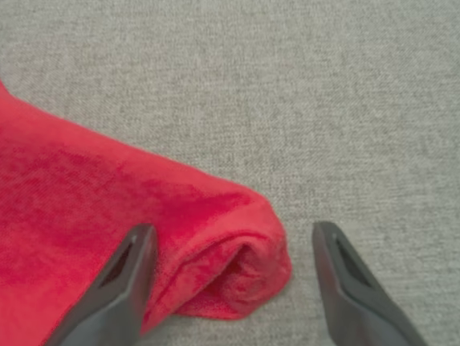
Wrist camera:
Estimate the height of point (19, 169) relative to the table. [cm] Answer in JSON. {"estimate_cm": 2.6}
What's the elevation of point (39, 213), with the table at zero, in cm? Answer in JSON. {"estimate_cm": 1.7}
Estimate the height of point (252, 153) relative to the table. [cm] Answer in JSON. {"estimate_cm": 0.0}
